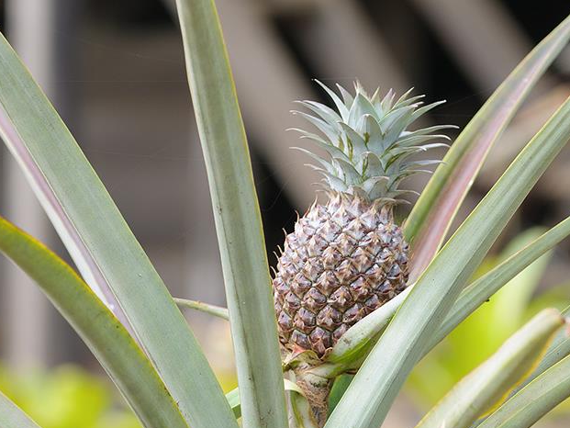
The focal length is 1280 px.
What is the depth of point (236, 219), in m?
0.759
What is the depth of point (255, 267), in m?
0.769
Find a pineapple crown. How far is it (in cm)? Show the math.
Position in the image: (369, 140)
Opposite edges: (292, 129), (446, 146)
Apparent size = √((446 - 292)² + (146 - 129)²) = 155 px
True size ≈ 12.0 cm
Depth = focal length · true size / apparent size = 1280 · 12.0 / 155 = 99.1 cm
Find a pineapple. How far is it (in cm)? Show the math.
Position in the image: (350, 219)
Opposite edges: (310, 354), (389, 91)
Apparent size = √((389 - 310)² + (354 - 91)²) = 275 px
True size ≈ 20.9 cm
Depth = focal length · true size / apparent size = 1280 · 20.9 / 275 = 97.3 cm
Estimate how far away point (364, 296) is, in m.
0.955
